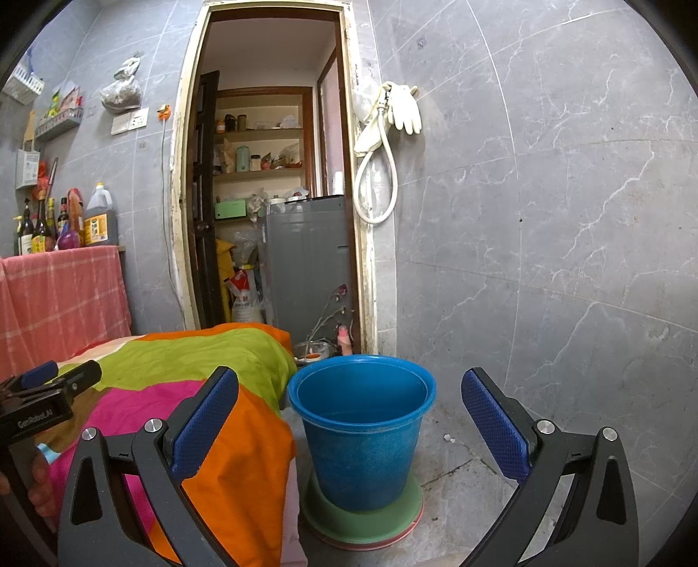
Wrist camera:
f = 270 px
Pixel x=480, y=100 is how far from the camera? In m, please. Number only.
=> 0.493
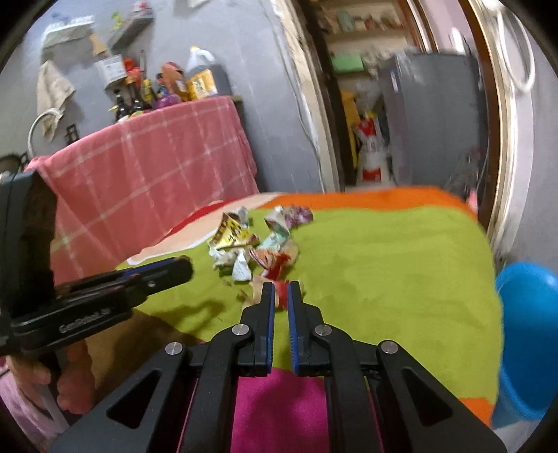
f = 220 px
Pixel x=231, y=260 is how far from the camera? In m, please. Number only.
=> 0.227
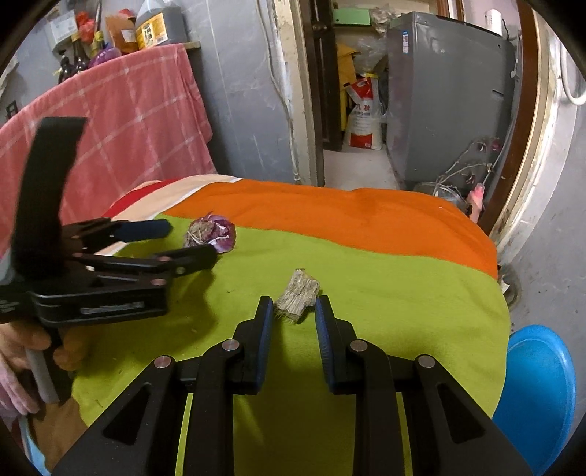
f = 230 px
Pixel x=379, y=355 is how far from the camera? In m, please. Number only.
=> 0.068
